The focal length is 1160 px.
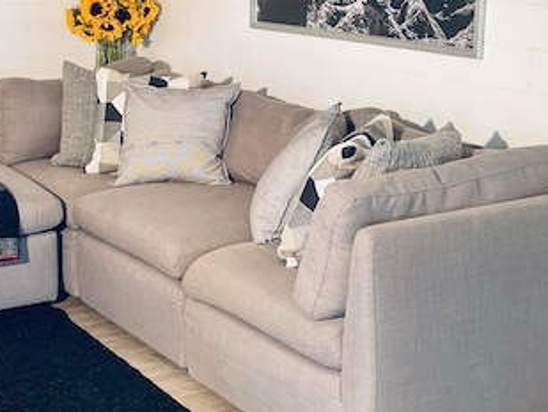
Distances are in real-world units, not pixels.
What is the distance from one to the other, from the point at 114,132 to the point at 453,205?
193 cm

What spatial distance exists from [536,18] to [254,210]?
1.07 meters

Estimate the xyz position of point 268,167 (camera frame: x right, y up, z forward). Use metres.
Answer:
(-0.02, 0.13, 3.87)

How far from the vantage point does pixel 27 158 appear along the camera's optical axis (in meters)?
4.89

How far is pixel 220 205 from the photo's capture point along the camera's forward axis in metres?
4.08

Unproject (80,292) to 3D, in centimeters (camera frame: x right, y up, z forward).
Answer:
(-74, -33, 442)

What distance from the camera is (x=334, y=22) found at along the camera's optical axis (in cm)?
453

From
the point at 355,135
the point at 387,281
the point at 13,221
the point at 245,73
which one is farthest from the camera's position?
the point at 245,73

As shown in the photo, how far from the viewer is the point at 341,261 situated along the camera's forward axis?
118 inches

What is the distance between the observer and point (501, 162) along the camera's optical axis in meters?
3.28

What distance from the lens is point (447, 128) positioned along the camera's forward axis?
11.8ft

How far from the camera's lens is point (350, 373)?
117 inches

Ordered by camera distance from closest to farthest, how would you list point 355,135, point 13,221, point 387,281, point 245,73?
point 387,281 < point 355,135 < point 13,221 < point 245,73

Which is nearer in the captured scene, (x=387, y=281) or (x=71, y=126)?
(x=387, y=281)

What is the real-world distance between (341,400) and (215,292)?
62cm

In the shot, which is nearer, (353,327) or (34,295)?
(353,327)

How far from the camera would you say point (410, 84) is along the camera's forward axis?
4182mm

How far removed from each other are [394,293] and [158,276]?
1.16 meters

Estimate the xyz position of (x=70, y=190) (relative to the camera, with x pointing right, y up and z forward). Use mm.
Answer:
(-792, 58, 4447)

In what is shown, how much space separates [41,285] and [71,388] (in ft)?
2.59

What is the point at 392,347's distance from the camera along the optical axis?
2941 mm

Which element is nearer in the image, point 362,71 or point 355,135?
point 355,135

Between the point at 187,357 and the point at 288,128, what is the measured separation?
0.97 m
